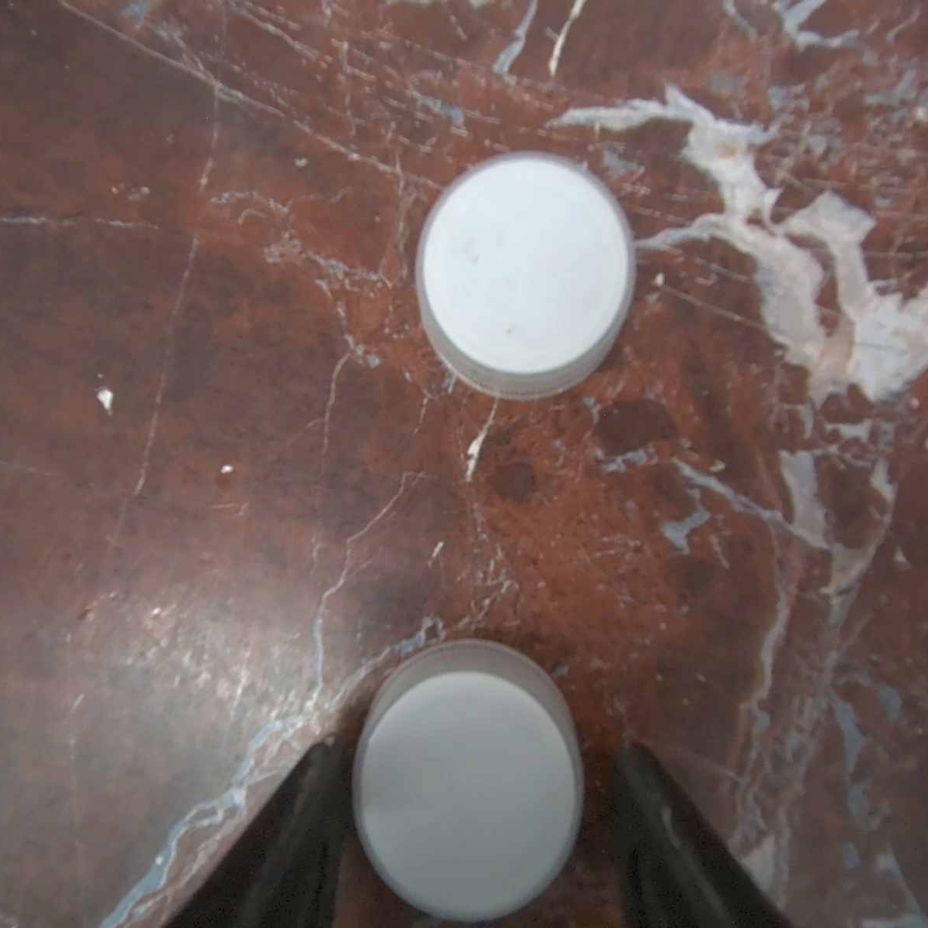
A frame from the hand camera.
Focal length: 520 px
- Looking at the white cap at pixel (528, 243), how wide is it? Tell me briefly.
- In reality, the white cap at pixel (528, 243) is 3.9 cm wide.
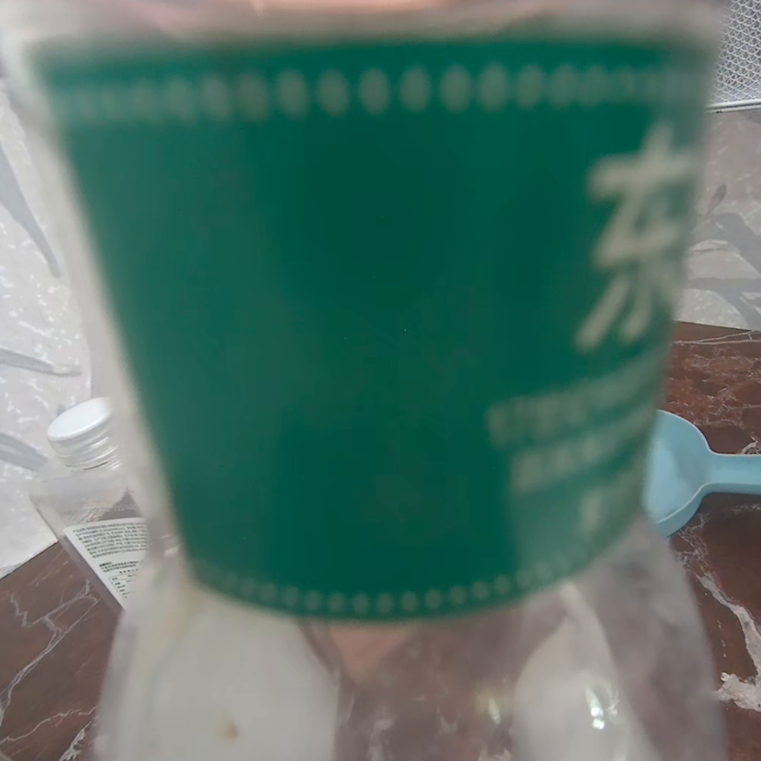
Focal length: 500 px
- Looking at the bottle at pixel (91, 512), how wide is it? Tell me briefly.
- In reality, the bottle at pixel (91, 512) is 5.6 cm wide.
